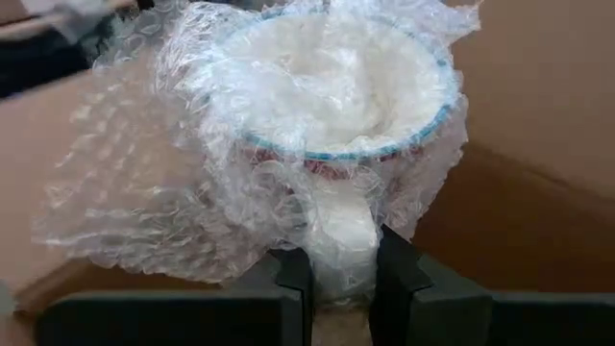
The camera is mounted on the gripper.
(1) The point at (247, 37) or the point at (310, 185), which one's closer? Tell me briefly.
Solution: The point at (310, 185).
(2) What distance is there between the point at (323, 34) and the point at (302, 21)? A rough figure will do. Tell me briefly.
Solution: About 1 cm apart.
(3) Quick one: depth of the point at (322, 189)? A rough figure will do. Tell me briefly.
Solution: Somewhere near 9 cm.
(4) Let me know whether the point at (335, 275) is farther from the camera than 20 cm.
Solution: no
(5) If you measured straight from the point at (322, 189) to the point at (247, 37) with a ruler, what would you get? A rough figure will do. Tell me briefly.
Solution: The distance is about 7 cm.
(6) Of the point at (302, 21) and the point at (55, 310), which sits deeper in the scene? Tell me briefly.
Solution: That's the point at (302, 21).
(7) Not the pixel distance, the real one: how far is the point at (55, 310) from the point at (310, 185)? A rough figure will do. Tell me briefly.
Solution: It comes to 7 cm.
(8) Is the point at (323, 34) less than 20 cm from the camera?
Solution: yes
